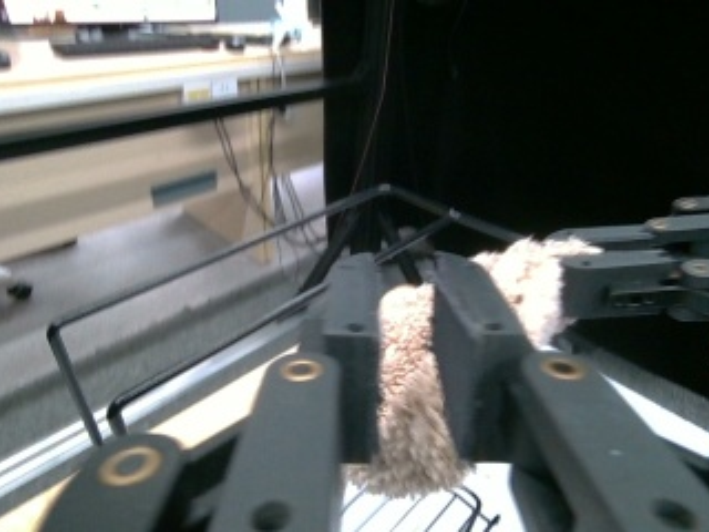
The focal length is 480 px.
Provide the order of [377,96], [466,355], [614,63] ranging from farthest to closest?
[377,96] → [614,63] → [466,355]

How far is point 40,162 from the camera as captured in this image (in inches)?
45.18

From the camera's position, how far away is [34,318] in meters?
1.467

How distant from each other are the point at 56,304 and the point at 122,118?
0.888 m

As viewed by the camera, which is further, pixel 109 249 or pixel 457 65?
pixel 109 249

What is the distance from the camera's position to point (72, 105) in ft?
3.601

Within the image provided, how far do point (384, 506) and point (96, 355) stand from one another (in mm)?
1218

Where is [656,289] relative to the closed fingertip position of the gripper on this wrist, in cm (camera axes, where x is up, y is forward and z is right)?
(-0.1, 5.4, 9.6)

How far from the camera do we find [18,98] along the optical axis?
3.326 feet

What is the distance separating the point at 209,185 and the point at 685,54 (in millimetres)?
1271

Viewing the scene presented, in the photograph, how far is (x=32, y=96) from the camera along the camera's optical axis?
1.029 meters

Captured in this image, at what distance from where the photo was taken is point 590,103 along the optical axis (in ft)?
3.802

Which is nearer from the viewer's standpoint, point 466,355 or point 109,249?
point 466,355

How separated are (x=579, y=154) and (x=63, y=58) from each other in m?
1.335

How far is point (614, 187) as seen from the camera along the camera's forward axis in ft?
3.889

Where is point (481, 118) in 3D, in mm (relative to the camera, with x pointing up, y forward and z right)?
(427, 1390, 369)

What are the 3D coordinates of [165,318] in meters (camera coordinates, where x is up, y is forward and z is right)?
(-0.163, 1.507, -0.594)

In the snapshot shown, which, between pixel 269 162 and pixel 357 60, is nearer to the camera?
pixel 357 60

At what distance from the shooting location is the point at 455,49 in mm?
1374

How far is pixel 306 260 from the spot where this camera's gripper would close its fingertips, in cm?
173.1

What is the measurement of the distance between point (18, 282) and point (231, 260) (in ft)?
2.204

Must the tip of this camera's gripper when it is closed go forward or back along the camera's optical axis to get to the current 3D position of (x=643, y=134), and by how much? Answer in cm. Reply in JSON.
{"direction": "forward", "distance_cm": 98.4}

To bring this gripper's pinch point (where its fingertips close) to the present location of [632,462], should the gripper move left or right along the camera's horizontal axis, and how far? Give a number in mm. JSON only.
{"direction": "right", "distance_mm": 21}

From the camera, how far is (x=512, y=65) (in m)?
1.270

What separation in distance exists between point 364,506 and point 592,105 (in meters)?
1.117

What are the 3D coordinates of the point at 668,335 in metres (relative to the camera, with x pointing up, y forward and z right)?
(-0.183, 1.249, 0.822)

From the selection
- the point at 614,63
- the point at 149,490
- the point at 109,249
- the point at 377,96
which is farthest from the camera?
the point at 109,249
